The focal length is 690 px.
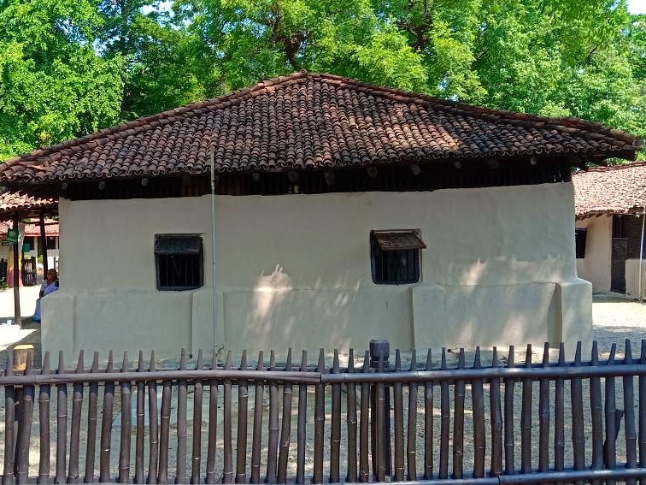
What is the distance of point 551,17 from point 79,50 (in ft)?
53.7

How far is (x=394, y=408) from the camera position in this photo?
445cm

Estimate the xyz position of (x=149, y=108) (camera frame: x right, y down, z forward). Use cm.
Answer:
(-677, -523, 2630)

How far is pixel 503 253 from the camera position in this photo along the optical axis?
10.6 meters

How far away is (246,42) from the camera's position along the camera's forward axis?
20.9 metres

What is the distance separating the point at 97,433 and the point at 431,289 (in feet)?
18.2

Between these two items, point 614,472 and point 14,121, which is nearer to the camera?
point 614,472

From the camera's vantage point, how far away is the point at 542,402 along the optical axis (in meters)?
4.54

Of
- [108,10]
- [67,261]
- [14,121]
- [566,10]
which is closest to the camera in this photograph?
[67,261]

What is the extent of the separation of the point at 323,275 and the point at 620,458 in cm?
531

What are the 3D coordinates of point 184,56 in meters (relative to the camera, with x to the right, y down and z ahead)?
(-4.91, -6.59, 23.98)

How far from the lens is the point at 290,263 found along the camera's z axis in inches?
408

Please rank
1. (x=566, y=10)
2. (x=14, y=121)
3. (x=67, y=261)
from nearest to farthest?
1. (x=67, y=261)
2. (x=566, y=10)
3. (x=14, y=121)

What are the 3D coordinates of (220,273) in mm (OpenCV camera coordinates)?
(-1548, 466, 10313)

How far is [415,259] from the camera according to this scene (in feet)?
34.9

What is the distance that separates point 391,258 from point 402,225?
21.4 inches

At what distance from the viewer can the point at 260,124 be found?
11.1m

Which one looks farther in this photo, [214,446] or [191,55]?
[191,55]

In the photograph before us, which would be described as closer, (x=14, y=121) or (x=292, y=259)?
(x=292, y=259)

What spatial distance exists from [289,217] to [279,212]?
0.16 meters

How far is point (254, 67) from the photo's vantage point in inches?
835

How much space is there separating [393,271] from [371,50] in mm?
10465

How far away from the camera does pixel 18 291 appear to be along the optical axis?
14317 mm
